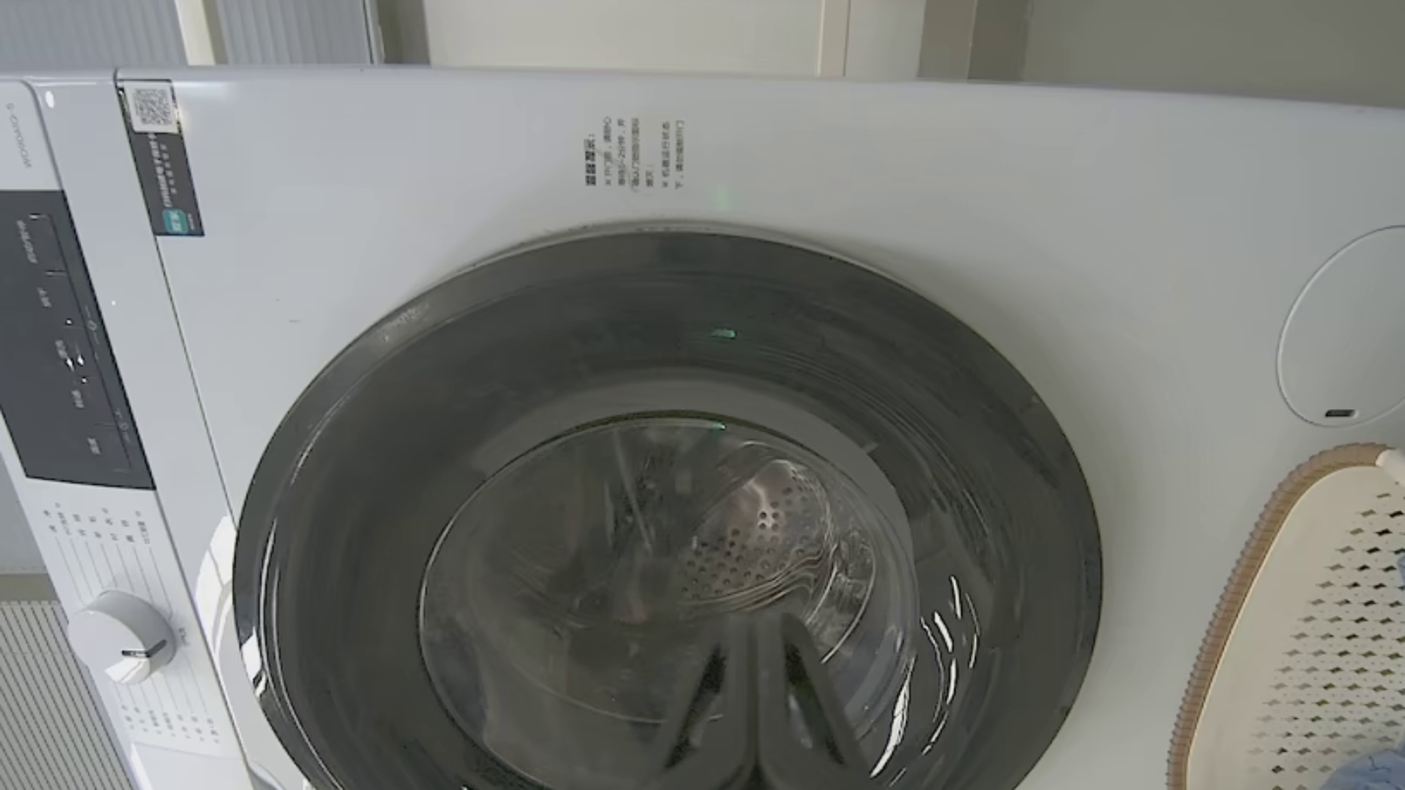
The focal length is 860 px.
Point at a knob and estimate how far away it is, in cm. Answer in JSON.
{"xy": [121, 634], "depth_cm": 45.9}
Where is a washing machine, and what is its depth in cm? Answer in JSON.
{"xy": [496, 370], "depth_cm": 37.1}
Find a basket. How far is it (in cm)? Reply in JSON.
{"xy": [1323, 680], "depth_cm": 49.0}
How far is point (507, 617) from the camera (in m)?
0.51
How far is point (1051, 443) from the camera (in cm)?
40.4
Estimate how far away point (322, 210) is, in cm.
37.0
